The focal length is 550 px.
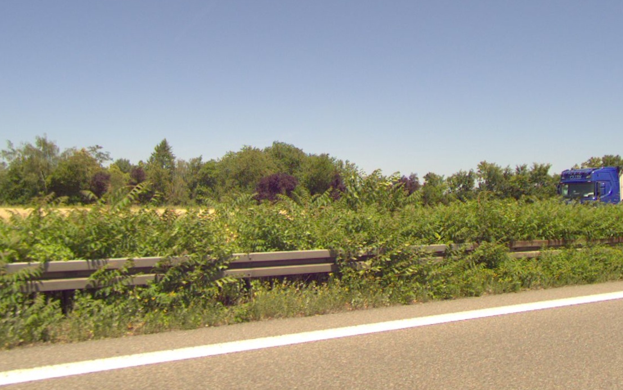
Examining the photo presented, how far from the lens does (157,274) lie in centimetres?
629

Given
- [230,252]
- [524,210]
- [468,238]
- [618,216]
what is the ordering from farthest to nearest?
[618,216] > [524,210] > [468,238] > [230,252]

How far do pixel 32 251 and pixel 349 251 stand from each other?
158 inches

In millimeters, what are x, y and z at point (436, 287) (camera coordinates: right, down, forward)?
(1768, 1268, 8020)

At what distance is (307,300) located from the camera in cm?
688

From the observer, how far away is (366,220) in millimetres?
8959

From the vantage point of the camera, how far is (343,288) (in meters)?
7.34

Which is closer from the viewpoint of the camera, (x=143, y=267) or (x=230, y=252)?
(x=143, y=267)

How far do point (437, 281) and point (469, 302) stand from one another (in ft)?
2.30

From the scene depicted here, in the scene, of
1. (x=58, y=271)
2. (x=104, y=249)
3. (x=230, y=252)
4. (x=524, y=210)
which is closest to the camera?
(x=58, y=271)

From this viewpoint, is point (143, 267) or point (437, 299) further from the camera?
point (437, 299)

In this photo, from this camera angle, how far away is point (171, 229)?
21.4 ft

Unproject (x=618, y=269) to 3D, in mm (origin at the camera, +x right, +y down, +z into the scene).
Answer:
(5758, 1340, 10795)

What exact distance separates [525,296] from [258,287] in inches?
154

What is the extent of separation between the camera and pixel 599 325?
6429 millimetres

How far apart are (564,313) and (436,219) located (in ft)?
7.97

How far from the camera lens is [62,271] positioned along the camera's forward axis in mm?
5758

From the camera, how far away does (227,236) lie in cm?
707

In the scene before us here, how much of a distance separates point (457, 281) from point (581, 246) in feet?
11.4

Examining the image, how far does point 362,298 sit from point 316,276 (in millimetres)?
979

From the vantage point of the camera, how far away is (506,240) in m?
9.48

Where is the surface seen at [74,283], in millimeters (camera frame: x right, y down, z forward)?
(-2516, 906, 5746)

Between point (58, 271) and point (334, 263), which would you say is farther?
point (334, 263)
